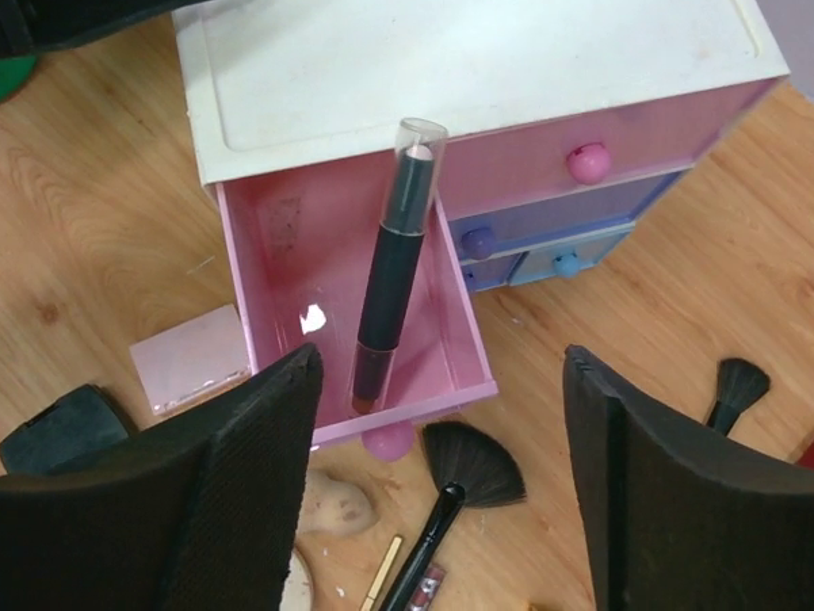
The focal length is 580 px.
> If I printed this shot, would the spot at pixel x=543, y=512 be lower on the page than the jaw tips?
yes
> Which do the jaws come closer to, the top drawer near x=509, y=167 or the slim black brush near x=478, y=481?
top drawer
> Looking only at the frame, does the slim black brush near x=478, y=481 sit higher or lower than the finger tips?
lower
